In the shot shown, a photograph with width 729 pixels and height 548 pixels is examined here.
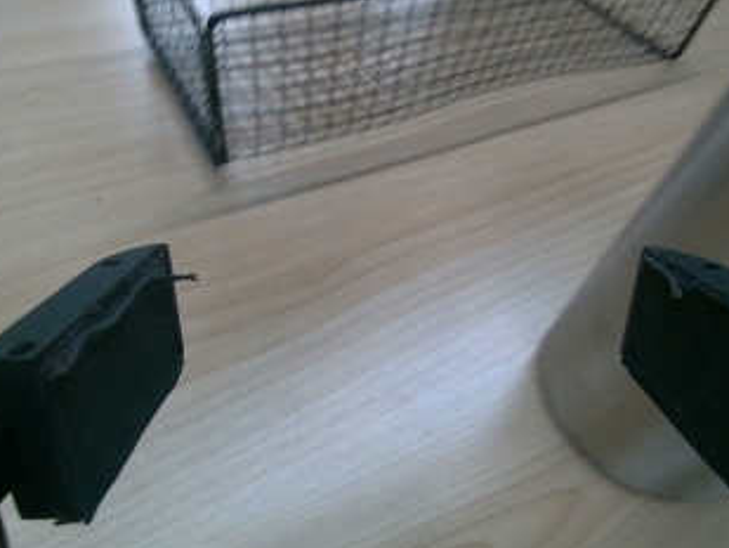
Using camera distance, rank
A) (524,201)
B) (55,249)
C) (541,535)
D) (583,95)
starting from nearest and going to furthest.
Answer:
(541,535) < (55,249) < (524,201) < (583,95)

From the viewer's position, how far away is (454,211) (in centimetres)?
26.4

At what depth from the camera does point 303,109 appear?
30.3 centimetres

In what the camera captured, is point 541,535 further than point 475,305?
No

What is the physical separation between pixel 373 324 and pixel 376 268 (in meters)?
0.031

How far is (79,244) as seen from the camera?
229mm

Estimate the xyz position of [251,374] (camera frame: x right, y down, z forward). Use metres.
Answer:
(-0.044, 0.039, 0.199)

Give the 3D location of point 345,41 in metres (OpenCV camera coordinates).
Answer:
(-0.013, -0.161, 0.354)

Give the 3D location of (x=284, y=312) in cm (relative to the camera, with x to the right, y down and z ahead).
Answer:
(-3.4, 1.6, 21.7)

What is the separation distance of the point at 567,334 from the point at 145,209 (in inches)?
7.73

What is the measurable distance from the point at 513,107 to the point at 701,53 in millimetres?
202

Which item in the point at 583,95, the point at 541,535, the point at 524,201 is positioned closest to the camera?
the point at 541,535

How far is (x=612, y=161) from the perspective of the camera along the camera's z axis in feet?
0.998

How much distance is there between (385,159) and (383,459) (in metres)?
0.164

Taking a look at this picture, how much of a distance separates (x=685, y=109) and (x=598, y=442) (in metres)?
0.278

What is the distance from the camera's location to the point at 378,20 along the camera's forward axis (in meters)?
0.377

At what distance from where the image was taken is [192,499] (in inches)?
6.70

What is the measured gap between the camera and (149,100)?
295mm

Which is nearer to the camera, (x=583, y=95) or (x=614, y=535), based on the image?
(x=614, y=535)

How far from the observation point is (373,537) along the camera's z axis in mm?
168

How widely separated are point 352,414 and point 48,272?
14.3cm

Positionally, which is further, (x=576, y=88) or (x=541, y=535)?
(x=576, y=88)

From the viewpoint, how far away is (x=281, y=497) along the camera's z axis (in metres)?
0.173
